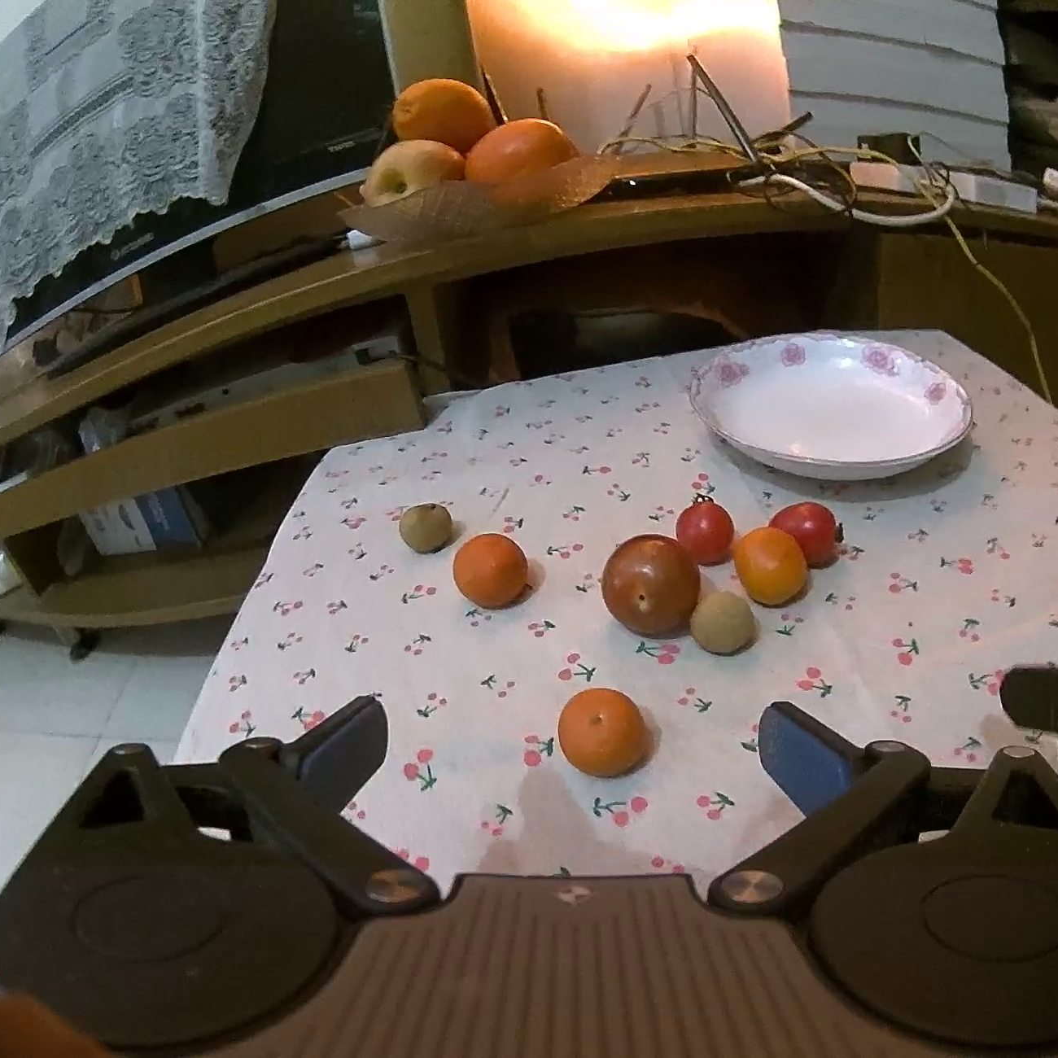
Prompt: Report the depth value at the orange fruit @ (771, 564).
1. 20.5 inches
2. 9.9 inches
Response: 2.

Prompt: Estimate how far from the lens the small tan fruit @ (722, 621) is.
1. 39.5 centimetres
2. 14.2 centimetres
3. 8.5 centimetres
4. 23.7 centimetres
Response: 4.

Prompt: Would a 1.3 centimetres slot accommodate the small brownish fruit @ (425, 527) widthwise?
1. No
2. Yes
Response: 1.

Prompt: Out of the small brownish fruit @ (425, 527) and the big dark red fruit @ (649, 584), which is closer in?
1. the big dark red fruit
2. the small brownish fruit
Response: 1.

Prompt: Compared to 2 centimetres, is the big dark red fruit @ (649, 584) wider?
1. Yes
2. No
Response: 1.

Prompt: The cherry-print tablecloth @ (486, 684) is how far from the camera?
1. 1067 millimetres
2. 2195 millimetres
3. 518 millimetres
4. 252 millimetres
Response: 4.

